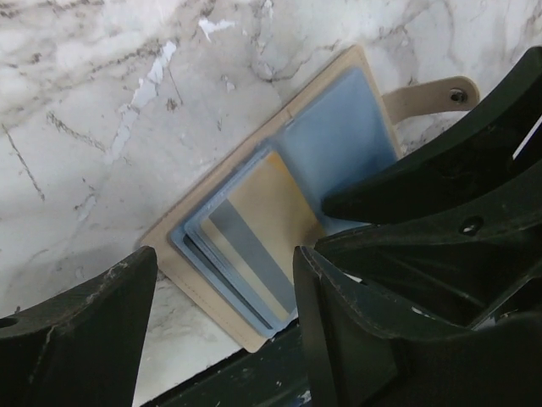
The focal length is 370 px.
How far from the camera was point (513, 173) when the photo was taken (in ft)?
0.569

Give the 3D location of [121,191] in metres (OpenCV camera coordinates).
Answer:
(-0.067, -0.005, 0.159)

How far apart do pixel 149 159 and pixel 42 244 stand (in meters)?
0.057

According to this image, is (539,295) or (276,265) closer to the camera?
(539,295)

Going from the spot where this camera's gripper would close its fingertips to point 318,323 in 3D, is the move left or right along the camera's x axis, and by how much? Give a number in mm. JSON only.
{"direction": "right", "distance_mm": 31}

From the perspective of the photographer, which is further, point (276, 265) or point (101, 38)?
point (276, 265)

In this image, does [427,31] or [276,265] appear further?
[427,31]

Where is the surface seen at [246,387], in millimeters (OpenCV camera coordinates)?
(-15, 116, 228)

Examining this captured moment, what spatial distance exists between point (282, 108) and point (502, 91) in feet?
0.321

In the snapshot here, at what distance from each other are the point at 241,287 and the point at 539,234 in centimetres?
13.3

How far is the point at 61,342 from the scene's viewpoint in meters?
0.063

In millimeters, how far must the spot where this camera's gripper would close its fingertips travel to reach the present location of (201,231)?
38

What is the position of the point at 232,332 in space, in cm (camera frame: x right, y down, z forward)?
(-2.3, 7.5, 21.0)

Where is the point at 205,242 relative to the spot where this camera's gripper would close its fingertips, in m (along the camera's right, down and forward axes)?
(-0.015, -0.001, 0.036)

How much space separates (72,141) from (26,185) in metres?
0.025

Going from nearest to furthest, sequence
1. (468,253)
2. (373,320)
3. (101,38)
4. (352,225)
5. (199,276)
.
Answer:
(373,320) → (101,38) → (468,253) → (199,276) → (352,225)

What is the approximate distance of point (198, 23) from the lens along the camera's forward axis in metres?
0.160

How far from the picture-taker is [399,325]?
0.072 m

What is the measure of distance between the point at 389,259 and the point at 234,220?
0.078 meters

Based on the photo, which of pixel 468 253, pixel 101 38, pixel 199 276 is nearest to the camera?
pixel 101 38

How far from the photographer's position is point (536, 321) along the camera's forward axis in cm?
3.5

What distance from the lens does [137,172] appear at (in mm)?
161

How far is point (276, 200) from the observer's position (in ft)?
0.649

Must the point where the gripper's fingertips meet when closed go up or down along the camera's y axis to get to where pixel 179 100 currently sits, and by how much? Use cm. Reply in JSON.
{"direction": "up", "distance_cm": 6.7}

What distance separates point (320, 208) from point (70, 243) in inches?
5.25

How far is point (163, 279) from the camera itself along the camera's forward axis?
0.180 meters

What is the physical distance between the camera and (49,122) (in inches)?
5.39
